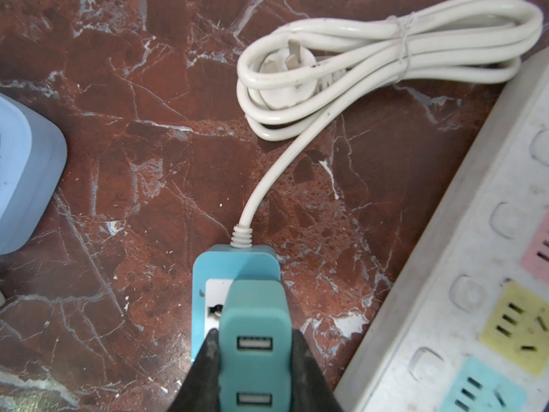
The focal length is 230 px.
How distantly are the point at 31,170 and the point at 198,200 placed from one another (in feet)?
0.34

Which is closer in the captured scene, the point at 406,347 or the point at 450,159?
the point at 406,347

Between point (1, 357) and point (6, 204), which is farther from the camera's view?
point (1, 357)

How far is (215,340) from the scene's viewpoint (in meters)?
0.08

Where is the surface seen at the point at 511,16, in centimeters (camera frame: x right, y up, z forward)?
(13.2, 10.0, 14.7)

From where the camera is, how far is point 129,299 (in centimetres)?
15.2

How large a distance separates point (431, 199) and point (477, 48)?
0.08 m

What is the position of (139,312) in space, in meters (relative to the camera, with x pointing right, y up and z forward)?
(-0.094, -0.069, 0.152)

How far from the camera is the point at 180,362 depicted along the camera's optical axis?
152 mm

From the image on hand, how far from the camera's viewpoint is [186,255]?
0.510ft

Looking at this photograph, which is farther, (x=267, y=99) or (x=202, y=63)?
(x=202, y=63)

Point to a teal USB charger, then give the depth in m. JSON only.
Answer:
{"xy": [253, 313], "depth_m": 0.080}

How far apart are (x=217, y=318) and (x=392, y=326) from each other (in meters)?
0.10

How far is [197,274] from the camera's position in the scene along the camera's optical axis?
0.12 m

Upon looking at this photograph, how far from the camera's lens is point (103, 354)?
149 millimetres

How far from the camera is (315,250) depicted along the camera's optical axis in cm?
16.0

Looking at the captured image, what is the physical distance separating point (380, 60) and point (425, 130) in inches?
2.35

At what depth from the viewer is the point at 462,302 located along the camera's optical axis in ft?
0.43
